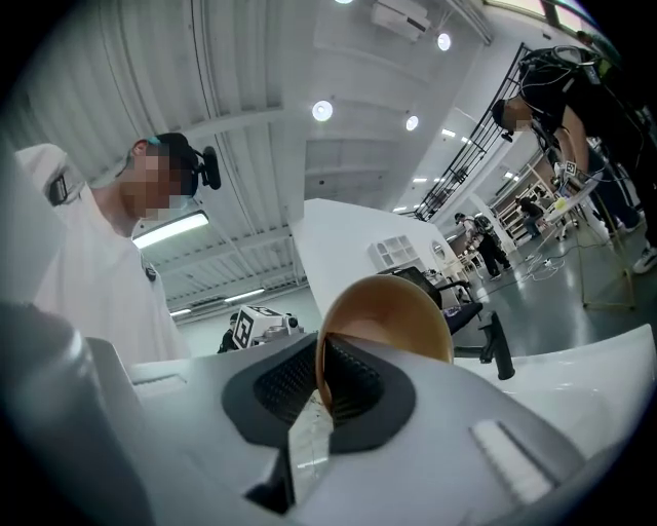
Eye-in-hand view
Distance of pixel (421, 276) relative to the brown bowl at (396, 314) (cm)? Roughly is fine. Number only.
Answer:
162
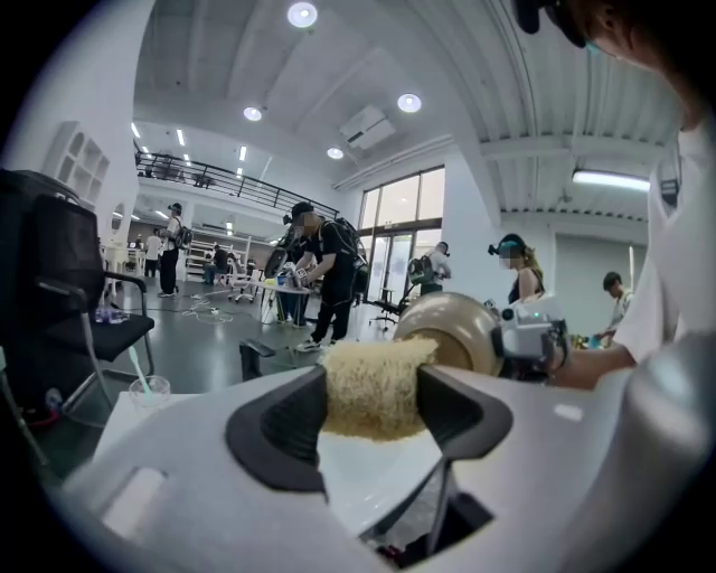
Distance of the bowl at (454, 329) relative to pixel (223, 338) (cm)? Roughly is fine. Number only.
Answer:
222
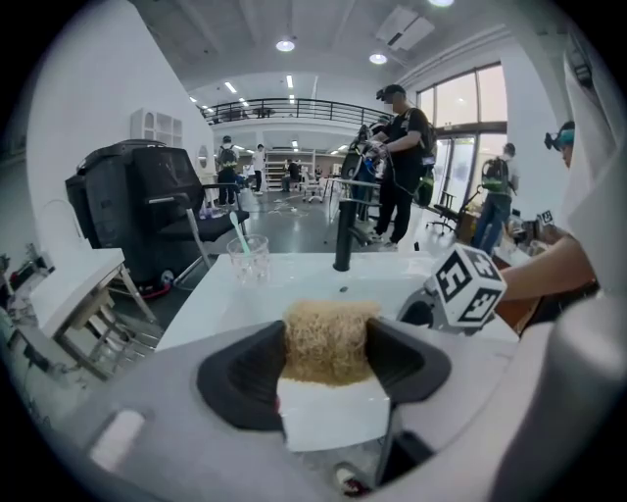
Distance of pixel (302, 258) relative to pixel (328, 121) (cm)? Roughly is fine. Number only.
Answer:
617
